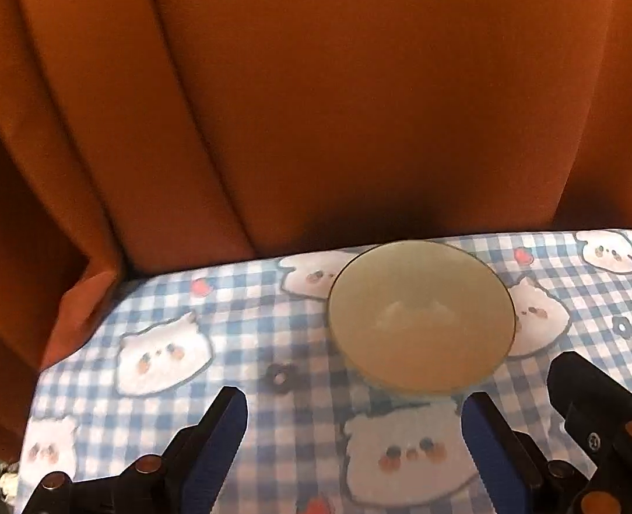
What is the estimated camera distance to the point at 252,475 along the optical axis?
0.218 metres

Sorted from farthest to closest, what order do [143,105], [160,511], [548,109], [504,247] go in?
[504,247]
[548,109]
[143,105]
[160,511]

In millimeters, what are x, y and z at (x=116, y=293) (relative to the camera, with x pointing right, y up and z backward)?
(-226, -34, -360)

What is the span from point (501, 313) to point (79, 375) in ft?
1.250

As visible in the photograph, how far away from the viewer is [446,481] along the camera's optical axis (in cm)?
19.9

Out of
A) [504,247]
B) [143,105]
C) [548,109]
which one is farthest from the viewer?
[504,247]

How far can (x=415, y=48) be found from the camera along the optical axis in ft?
0.725

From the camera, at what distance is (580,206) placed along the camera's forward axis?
0.337 meters

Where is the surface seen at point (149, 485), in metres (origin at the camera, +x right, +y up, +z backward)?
(-0.040, -0.050, -0.064)

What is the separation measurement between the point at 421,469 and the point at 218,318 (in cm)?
21.8

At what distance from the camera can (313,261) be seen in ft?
1.180

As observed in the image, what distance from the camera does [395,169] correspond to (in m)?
0.306

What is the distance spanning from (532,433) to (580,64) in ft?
1.016

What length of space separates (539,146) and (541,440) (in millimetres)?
262

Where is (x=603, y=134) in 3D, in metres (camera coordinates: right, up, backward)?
(0.282, 0.136, -0.260)

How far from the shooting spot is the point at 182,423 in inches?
9.88

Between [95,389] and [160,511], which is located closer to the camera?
[160,511]

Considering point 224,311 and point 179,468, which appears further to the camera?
point 224,311

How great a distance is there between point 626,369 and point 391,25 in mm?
352

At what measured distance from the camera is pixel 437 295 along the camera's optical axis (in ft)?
0.862

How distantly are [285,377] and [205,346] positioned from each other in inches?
3.19

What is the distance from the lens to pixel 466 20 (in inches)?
7.90

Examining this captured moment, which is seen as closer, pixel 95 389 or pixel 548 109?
pixel 548 109
